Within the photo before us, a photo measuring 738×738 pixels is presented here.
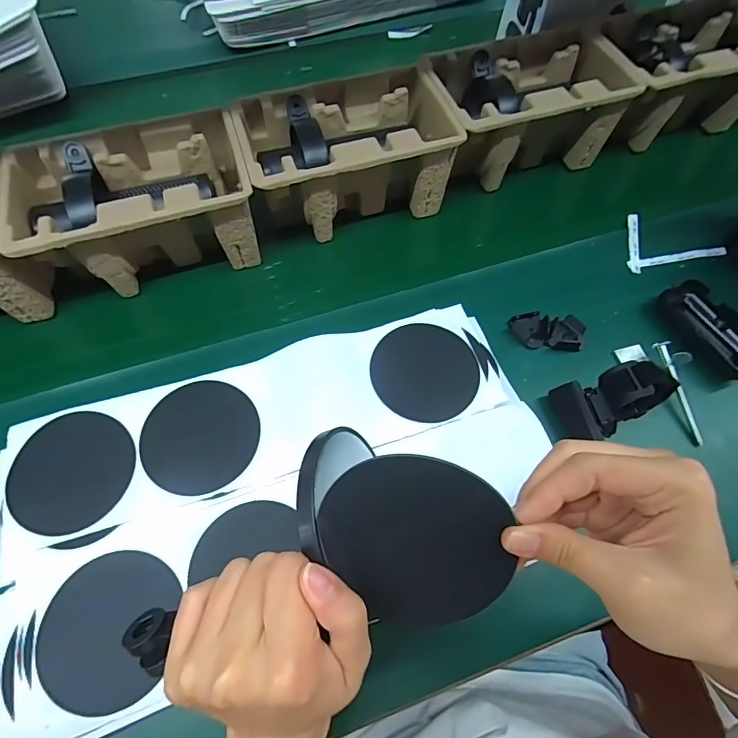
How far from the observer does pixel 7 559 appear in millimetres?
322

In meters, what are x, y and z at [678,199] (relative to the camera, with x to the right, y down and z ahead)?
(0.484, -0.266, 0.682)

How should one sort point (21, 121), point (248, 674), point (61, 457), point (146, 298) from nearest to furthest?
1. point (248, 674)
2. point (61, 457)
3. point (146, 298)
4. point (21, 121)

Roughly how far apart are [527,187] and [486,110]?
152 millimetres

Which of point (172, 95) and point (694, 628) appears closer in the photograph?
point (694, 628)

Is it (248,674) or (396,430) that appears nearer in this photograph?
(248,674)

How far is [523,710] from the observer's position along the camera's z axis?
1.216ft

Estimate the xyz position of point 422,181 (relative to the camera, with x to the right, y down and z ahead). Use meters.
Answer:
(0.061, -0.212, 0.494)

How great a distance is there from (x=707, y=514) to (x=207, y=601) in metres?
0.218

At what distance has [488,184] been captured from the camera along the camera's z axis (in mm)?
552

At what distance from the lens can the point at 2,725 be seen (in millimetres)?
280

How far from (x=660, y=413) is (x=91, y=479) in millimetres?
508

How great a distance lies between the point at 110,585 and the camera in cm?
30.8

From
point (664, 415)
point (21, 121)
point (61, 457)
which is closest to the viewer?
point (61, 457)

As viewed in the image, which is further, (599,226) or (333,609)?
(599,226)

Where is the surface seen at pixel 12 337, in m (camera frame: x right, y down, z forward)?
(-0.407, -0.037, 0.498)

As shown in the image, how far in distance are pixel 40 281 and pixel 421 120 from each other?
18.33 inches

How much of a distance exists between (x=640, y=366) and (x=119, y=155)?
1.728 ft

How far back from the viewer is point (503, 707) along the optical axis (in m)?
0.367

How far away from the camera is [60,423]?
362 mm

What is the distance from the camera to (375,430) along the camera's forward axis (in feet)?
1.195

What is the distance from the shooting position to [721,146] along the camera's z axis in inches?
25.54

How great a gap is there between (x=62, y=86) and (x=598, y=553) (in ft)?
2.829
